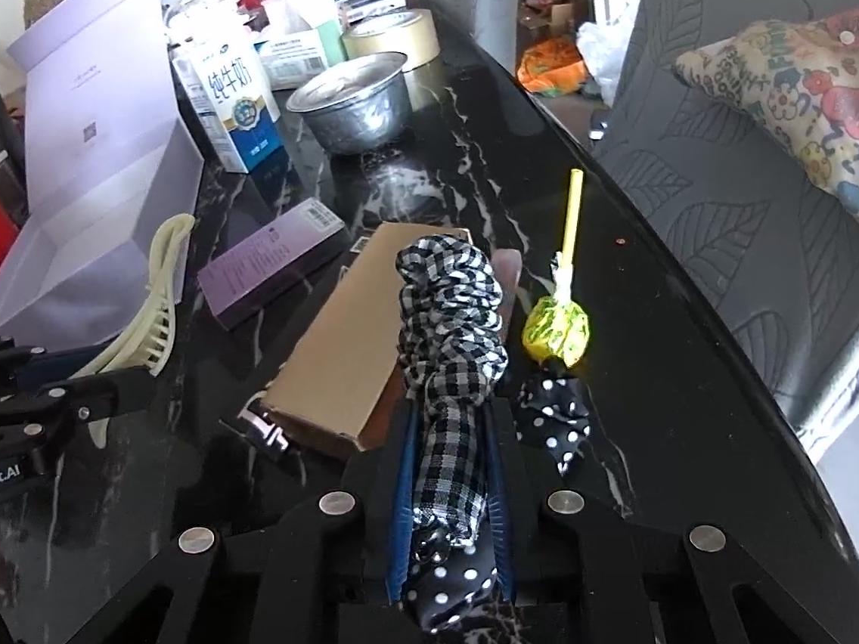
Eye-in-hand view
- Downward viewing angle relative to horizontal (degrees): 49°
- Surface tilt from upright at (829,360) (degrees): 25°
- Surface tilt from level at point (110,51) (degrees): 40°
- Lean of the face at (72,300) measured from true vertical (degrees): 1°
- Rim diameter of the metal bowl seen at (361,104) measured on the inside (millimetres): 87 millimetres
